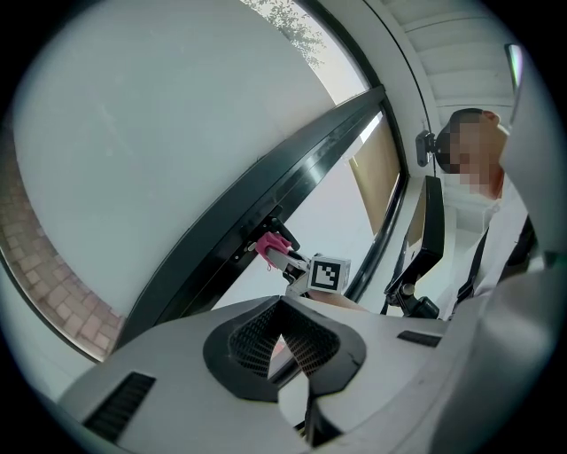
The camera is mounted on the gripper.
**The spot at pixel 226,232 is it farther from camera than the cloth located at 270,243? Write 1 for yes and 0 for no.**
0

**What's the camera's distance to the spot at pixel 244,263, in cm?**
35.4 centimetres

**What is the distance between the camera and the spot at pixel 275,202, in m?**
0.345 metres

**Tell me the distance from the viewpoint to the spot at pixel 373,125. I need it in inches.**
27.8 inches

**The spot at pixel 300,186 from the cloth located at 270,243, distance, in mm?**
191 millimetres

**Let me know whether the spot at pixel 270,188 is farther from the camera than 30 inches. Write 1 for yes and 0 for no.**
0

